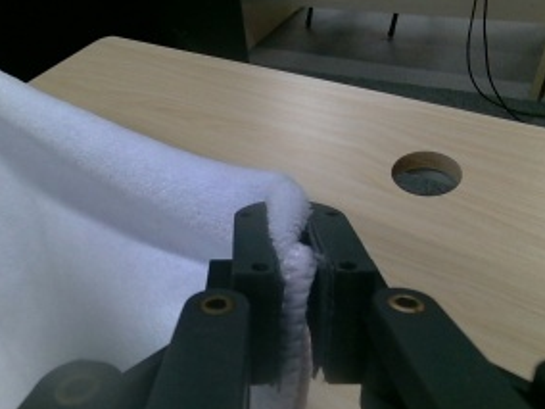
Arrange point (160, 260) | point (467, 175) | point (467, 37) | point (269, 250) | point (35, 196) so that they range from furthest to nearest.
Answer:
point (467, 37), point (467, 175), point (35, 196), point (160, 260), point (269, 250)

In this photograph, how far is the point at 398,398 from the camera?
67 millimetres

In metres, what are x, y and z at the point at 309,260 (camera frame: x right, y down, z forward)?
(0.008, 0.012, 0.088)

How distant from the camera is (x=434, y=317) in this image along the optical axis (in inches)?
2.58

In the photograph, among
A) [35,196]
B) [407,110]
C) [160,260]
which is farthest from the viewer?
[407,110]

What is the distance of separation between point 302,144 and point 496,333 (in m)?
0.210

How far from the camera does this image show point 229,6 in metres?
1.319

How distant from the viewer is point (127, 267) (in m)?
0.183

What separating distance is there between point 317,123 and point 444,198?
137 mm

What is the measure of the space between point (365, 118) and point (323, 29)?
1.776m

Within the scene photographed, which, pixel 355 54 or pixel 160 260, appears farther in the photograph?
pixel 355 54

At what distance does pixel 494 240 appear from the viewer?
27.2 cm

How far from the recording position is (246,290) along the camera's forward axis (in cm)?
7.5

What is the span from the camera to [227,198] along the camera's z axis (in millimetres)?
149

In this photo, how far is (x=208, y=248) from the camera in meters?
0.159

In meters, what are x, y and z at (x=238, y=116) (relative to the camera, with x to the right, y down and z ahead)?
(-0.034, -0.089, 0.421)

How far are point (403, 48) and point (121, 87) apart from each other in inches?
59.22

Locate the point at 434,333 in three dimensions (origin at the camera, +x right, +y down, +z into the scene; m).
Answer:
(0.024, 0.019, 0.062)

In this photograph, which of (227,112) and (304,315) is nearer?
(304,315)

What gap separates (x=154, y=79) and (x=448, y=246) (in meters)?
0.397

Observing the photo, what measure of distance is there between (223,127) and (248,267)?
35.1 centimetres

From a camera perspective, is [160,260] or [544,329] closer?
[160,260]

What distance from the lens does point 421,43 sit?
5.721 ft
